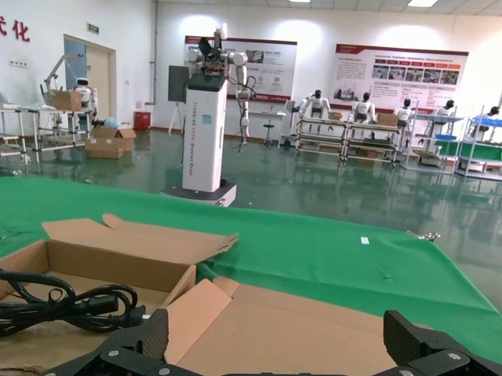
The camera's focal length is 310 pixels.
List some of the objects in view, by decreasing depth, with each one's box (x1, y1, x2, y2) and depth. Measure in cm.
1. red box: [133, 111, 151, 131]; 694.7 cm
2. wall poster: [184, 36, 297, 103]; 641.2 cm
3. metal shelf rack: [296, 118, 347, 161]; 618.9 cm
4. wall poster: [329, 45, 468, 114]; 611.1 cm
5. white robot: [300, 89, 330, 134]; 609.9 cm
6. brown cardboard box: [329, 111, 343, 121]; 606.7 cm
7. white robot: [352, 92, 376, 124]; 591.1 cm
8. brown cardboard box: [377, 114, 398, 127]; 586.2 cm
9. white robot: [394, 99, 414, 151]; 573.8 cm
10. brown cardboard box: [85, 127, 136, 159]; 495.5 cm
11. brown cardboard box: [50, 90, 82, 111]; 476.8 cm
12. metal shelf rack: [0, 109, 29, 164]; 425.0 cm
13. white robot: [162, 24, 254, 206]; 245.6 cm
14. open cardboard box: [0, 214, 237, 369]; 45.0 cm
15. brown cardboard box: [166, 277, 395, 376]; 37.0 cm
16. black coiled cable: [0, 269, 145, 337]; 35.3 cm

